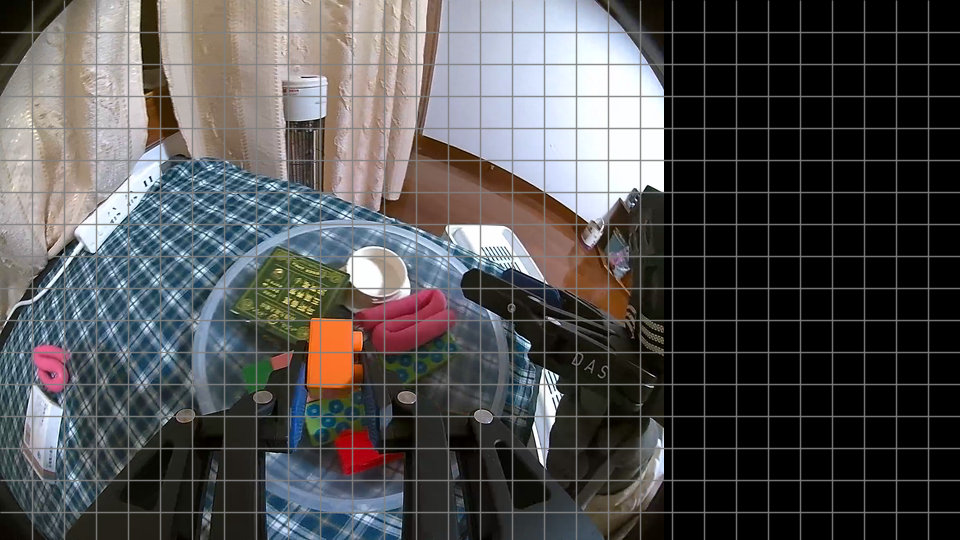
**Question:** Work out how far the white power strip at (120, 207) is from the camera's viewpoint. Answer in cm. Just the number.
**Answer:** 28.2

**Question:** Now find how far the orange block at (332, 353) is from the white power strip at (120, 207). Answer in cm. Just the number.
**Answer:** 40.1

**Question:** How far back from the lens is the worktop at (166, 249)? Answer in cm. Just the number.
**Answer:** 25.2

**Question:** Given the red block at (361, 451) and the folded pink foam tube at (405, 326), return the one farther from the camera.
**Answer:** folded pink foam tube

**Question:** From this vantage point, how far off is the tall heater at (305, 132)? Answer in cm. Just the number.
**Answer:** 51.4

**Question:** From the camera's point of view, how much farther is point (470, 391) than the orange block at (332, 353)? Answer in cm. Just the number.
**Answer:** 6.1

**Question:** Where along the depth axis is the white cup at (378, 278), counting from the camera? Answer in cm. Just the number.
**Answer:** 21.7

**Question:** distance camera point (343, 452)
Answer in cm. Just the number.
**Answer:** 11.7

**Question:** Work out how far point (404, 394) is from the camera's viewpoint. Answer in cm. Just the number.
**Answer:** 7.8

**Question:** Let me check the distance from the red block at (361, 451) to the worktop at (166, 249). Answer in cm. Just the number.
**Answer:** 28.2

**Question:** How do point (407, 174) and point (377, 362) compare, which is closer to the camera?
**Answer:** point (377, 362)

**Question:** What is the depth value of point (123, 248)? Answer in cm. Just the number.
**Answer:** 25.5

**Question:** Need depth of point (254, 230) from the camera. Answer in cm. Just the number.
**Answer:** 26.7

